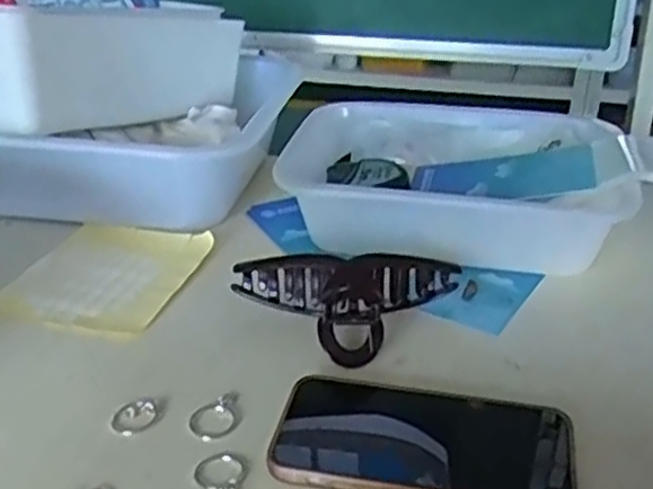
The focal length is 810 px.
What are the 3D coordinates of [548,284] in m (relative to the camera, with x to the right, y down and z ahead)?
(0.158, 0.028, 0.567)

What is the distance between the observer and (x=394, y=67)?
96.7 cm

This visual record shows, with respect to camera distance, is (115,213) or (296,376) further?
(115,213)

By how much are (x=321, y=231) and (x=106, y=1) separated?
0.277m

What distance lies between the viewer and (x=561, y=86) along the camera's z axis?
88.3 centimetres

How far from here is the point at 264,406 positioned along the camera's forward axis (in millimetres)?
437

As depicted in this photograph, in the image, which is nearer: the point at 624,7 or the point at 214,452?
the point at 214,452

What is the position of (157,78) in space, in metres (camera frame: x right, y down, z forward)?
(-0.141, -0.139, 0.677)

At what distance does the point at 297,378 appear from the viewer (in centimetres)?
44.8

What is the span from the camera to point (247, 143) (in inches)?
24.79

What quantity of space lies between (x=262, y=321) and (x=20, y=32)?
246 mm

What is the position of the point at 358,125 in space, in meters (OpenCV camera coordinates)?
(0.027, -0.102, 0.694)

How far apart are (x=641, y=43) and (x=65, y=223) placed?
610 mm

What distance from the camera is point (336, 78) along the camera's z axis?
0.996 meters

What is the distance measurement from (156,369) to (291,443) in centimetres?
10.6

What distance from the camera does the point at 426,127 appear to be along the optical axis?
2.241 ft

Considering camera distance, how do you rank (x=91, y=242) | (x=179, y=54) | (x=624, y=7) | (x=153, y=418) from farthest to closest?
1. (x=624, y=7)
2. (x=179, y=54)
3. (x=91, y=242)
4. (x=153, y=418)

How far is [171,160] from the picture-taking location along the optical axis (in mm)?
570

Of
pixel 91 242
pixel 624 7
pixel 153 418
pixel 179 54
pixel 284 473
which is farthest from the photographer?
pixel 624 7

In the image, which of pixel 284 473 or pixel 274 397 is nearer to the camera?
pixel 284 473

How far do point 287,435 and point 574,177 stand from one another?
0.956ft

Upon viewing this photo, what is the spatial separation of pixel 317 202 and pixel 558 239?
16.8 cm

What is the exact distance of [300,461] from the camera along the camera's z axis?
0.393m
